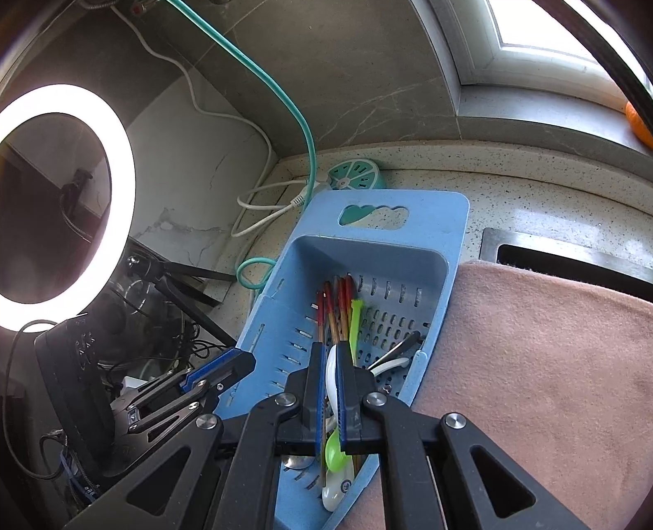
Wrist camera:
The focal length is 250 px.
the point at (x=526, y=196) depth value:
241 millimeters
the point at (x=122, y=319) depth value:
359 millimeters
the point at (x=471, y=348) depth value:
174 millimeters
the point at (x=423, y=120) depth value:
281 millimeters
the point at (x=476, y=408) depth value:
147 millimeters
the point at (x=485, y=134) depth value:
248 millimeters
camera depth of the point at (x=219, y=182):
405 millimeters
